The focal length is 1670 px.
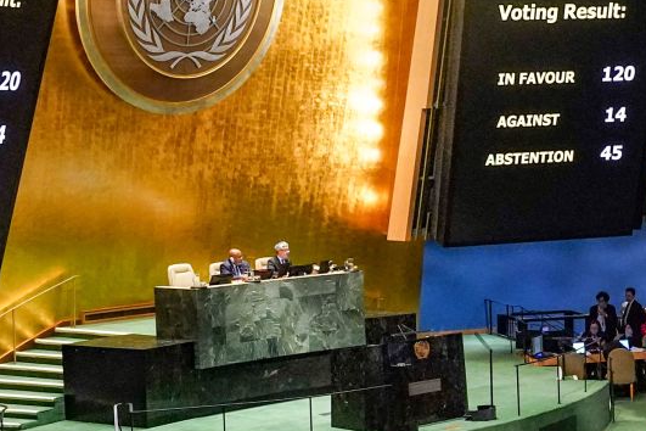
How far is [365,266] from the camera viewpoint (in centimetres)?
2558

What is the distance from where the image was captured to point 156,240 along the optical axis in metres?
23.8

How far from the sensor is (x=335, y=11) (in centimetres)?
2437

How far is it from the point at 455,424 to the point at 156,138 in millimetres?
6473

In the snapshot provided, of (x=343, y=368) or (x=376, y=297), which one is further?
(x=376, y=297)

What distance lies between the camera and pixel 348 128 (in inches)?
984

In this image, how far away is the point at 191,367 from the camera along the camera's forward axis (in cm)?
1990

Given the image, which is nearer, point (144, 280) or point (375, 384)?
point (375, 384)

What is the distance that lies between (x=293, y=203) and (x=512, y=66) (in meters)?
5.88

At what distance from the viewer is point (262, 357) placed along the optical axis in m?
20.3

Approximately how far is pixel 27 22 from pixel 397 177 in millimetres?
6870

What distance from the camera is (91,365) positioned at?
2022cm

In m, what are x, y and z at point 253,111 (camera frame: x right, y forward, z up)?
(-1.00, 24.19, 1.49)

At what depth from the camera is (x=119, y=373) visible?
784 inches

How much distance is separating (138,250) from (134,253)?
74 millimetres

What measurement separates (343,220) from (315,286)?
4.59 meters

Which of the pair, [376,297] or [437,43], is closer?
[437,43]

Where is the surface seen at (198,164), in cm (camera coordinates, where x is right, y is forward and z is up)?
(-176, 2389, 71)

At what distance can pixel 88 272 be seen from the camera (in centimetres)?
2313

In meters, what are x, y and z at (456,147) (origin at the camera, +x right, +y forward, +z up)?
(1.59, 19.89, 0.80)

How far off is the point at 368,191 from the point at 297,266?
3862mm
